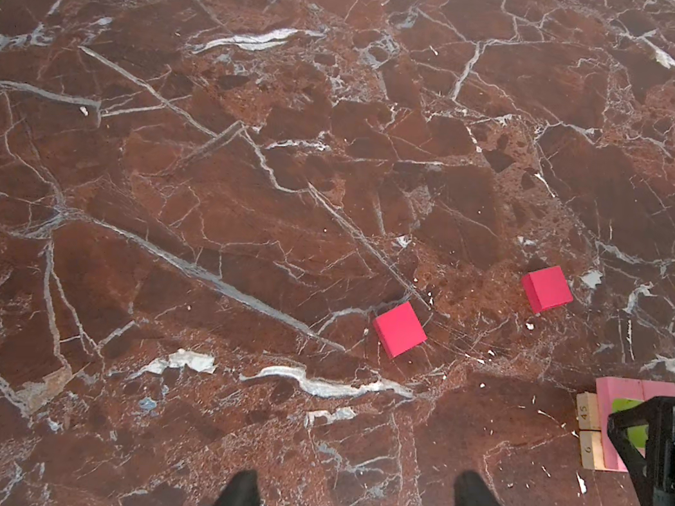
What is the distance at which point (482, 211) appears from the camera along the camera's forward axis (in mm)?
382

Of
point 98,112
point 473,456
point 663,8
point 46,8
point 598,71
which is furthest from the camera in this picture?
point 663,8

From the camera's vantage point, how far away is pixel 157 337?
31.7cm

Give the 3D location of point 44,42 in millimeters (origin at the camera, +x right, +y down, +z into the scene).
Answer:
(-250, -169, 388)

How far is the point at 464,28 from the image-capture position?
0.453m

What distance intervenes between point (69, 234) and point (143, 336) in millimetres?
94

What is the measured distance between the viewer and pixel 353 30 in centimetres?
43.4

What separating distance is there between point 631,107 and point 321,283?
1.254ft

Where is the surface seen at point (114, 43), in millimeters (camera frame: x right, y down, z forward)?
(-196, -173, 396)

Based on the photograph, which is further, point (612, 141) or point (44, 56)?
point (612, 141)

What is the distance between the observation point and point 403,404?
319 mm

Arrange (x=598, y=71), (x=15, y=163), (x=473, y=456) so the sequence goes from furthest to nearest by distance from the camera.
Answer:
(x=598, y=71) → (x=15, y=163) → (x=473, y=456)

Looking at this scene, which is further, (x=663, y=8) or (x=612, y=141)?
(x=663, y=8)

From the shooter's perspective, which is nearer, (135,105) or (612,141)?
(135,105)

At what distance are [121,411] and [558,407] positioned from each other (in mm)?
320

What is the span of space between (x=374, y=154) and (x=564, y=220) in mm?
185

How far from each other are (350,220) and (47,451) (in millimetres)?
254

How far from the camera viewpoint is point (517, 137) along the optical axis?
0.414 m

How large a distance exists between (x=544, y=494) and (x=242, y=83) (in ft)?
1.307

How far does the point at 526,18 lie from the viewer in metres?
0.470

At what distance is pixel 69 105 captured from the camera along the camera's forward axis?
37.0 centimetres

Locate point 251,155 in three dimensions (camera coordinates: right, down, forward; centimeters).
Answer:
(-7.1, -7.7, 37.4)

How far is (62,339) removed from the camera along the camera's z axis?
0.310 m
